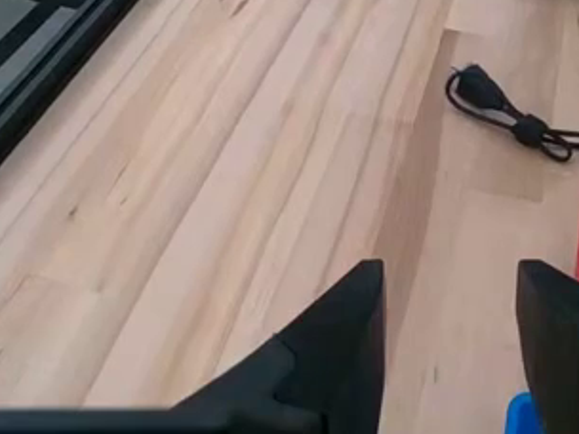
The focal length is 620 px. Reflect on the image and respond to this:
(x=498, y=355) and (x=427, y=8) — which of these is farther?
(x=427, y=8)

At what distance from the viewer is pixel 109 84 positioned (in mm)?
467

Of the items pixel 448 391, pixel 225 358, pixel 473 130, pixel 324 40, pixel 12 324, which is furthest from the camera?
pixel 324 40

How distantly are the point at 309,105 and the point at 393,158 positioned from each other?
0.249ft

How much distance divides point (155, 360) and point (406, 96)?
23.9cm

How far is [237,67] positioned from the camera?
1.529 ft

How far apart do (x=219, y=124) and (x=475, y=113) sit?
175 millimetres

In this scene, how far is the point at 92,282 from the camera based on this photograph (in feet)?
1.220

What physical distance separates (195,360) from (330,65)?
0.235 metres

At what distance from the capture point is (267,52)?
1.552 ft

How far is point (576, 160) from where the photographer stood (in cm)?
38.2

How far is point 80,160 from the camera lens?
0.427m

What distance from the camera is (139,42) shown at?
19.36 inches

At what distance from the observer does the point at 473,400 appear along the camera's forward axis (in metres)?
0.305

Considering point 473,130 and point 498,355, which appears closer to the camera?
point 498,355

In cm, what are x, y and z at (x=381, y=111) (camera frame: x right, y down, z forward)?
(6.5, -7.4, 42.6)

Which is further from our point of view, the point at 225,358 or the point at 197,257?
the point at 197,257

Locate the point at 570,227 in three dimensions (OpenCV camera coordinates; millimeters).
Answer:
(170, 7, 353)

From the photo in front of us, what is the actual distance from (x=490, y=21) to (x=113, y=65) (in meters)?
0.292

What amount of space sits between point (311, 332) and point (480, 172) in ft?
1.092

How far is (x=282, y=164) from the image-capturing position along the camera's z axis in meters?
0.407

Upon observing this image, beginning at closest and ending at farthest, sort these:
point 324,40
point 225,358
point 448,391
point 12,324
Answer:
point 448,391 < point 225,358 < point 12,324 < point 324,40

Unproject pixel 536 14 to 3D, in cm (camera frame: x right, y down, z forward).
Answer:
(20.0, -16.6, 47.0)
